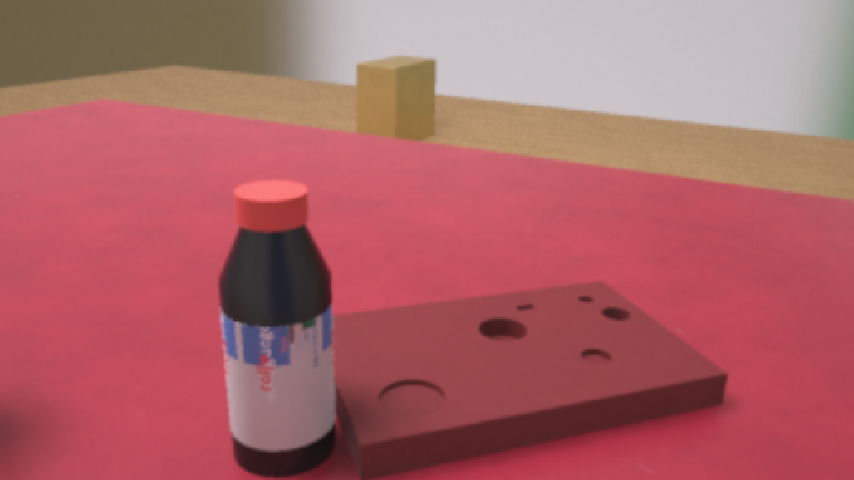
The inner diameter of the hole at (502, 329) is 3 cm.
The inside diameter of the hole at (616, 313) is 2 cm.
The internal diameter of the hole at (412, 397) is 3 cm.
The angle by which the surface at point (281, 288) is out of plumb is 24 deg.
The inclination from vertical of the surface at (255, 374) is 0 deg.
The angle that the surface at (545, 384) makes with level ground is 0 deg.
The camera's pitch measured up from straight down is 69 deg.
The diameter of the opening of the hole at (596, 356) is 2 cm.
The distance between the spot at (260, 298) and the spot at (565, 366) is 18 cm.
